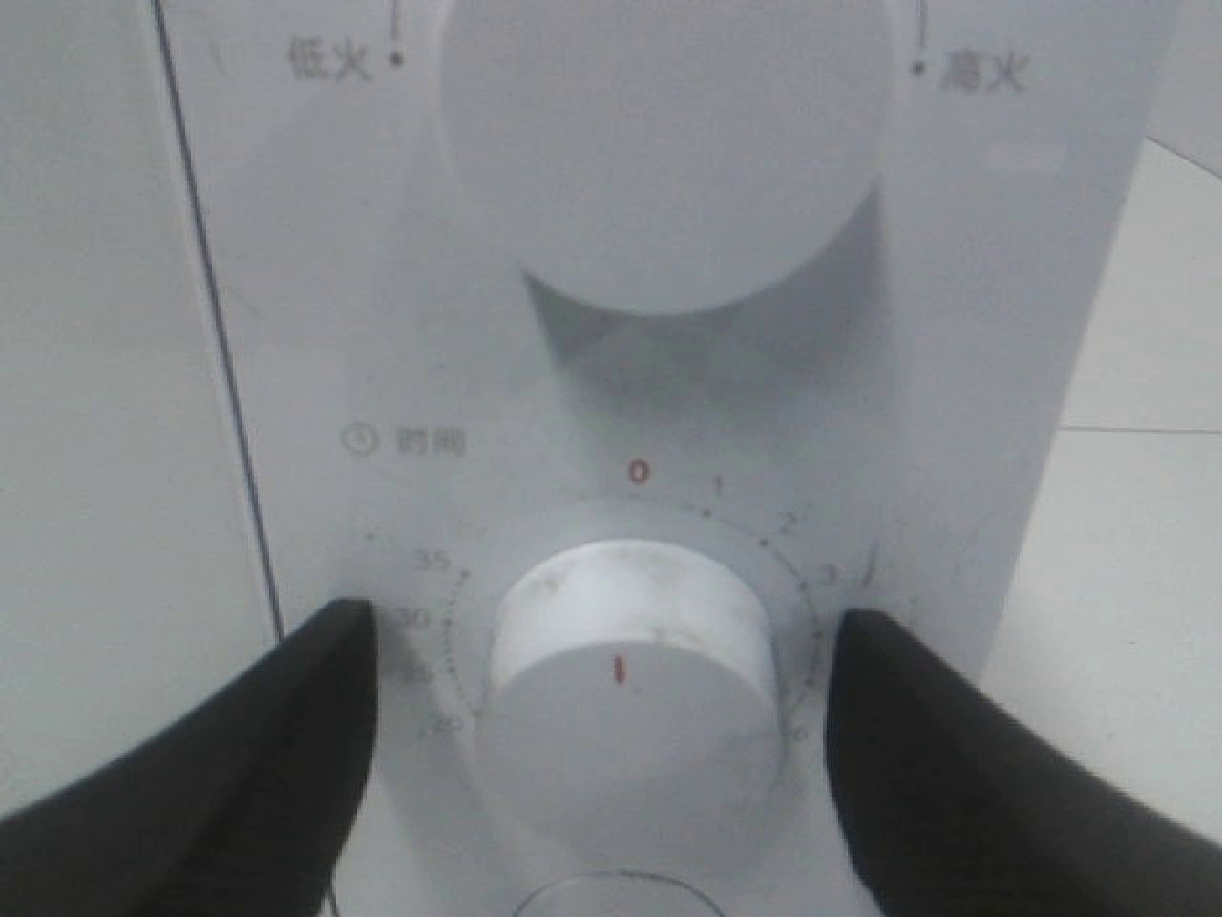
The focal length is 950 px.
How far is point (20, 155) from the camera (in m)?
0.092
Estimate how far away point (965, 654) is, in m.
0.124
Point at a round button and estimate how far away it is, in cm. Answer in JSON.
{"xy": [659, 153], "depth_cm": 7.8}
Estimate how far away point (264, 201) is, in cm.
9.4
